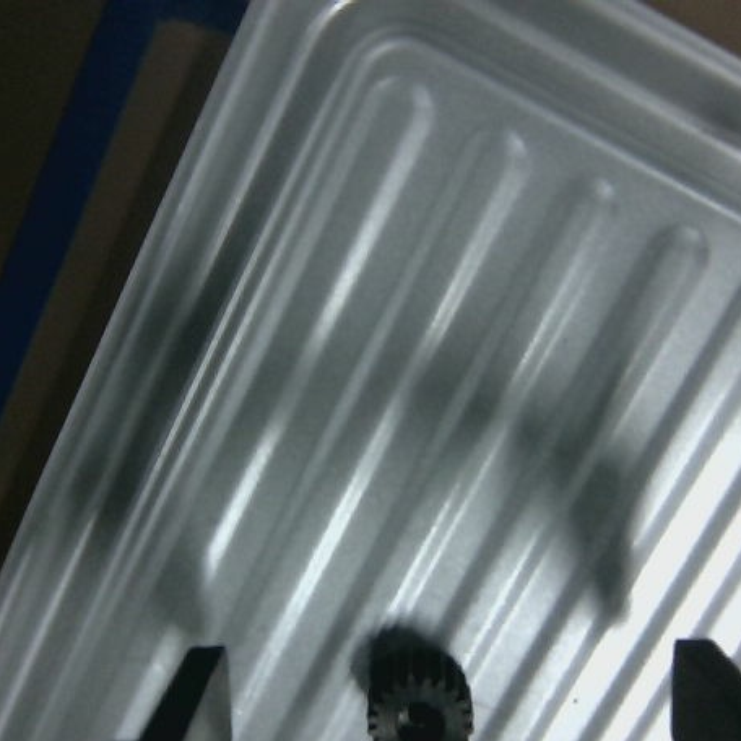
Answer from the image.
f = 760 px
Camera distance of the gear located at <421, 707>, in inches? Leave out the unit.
6.1
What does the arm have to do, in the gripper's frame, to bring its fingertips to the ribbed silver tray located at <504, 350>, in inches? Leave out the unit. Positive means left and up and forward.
[-0.4, 2.6, -0.1]
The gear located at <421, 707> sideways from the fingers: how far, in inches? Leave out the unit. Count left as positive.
0.2
